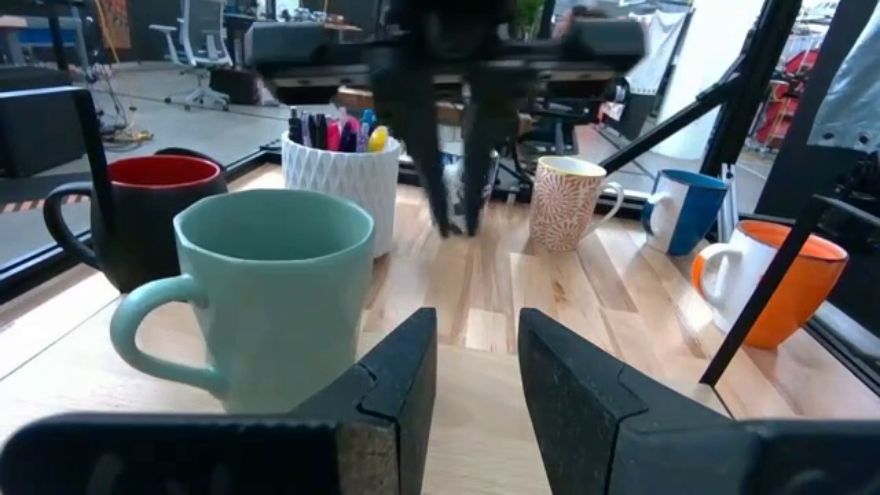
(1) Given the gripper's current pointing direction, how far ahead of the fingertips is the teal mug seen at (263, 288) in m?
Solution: Around 0.061m to go.
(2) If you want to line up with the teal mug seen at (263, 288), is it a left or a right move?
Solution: The teal mug seen at (263, 288)? left.
